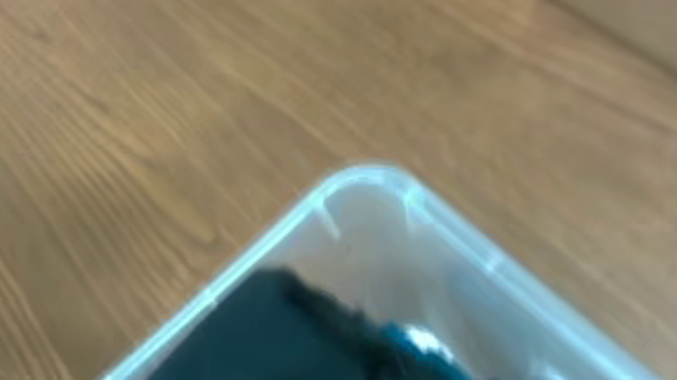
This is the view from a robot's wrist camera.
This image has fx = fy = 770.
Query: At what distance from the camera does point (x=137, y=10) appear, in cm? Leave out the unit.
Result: 60.5
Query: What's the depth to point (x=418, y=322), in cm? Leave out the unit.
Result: 37.7
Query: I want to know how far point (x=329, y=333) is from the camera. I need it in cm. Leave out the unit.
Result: 27.3
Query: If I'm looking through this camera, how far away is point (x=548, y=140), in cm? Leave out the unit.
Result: 45.8
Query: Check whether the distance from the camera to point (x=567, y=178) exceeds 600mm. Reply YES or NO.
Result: NO
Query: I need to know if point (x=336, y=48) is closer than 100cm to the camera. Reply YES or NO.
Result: YES
